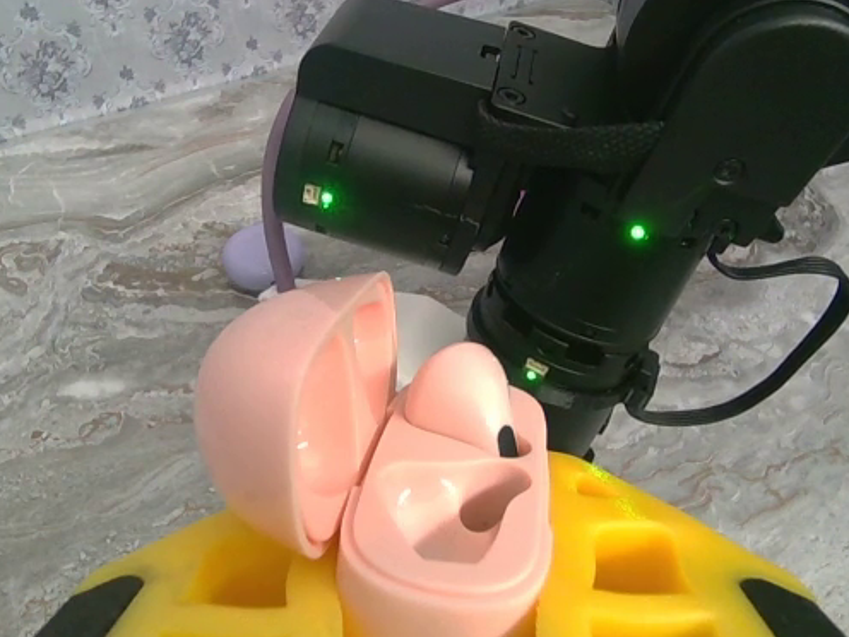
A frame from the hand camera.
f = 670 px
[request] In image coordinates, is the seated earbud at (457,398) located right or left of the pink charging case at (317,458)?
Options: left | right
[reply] right
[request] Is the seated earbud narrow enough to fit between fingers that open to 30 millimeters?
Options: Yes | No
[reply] Yes
